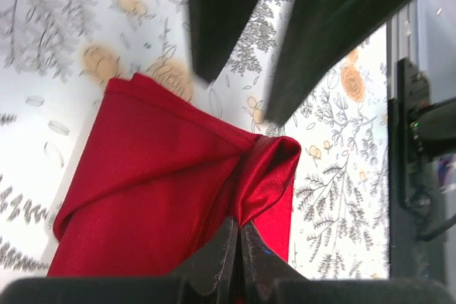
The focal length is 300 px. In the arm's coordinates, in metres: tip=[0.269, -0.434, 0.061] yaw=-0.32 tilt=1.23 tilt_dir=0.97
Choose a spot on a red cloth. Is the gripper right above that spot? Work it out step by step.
Red cloth: pixel (164, 170)
Going straight down, the gripper lands at: (207, 230)
Error right in the picture ~ -0.028 m
Error up in the picture ~ 0.029 m
Picture right, in the arm's axes = (cos(yaw), sin(yaw)) = (cos(-0.32), sin(-0.32)) = (0.949, -0.315)
Picture up, in the arm's axes = (-sin(yaw), cos(yaw)) = (0.315, 0.949)
Move = error right * picture right + error up * picture up = -0.028 * (0.949, -0.315) + 0.029 * (0.315, 0.949) = (-0.017, 0.036) m
New position = tip + move = (0.269, -0.434) + (-0.017, 0.036) = (0.252, -0.398) m
Length of the move = sqrt((-0.017)**2 + 0.036**2) = 0.040 m
Lined up (within 0.02 m)? 0.040 >= 0.02, so no
